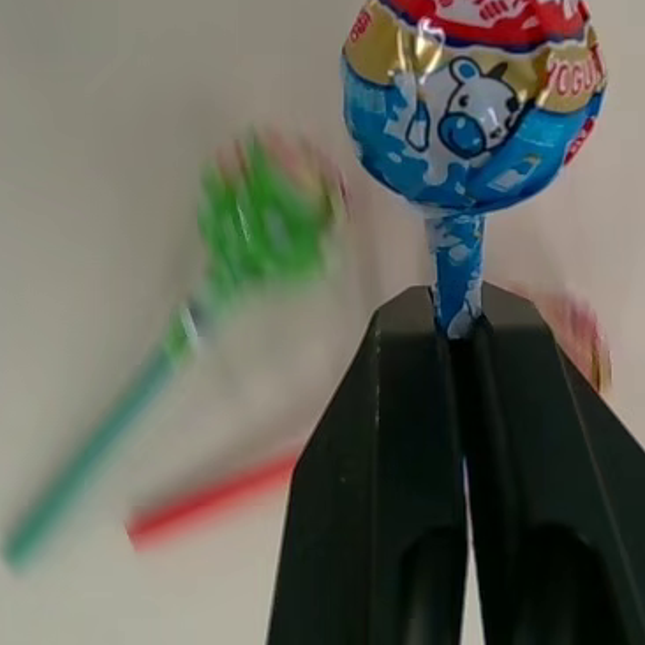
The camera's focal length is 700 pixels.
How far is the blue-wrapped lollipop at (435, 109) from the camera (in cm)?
7.7
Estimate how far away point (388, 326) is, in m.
0.08
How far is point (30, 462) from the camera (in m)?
0.14
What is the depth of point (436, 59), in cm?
7.1
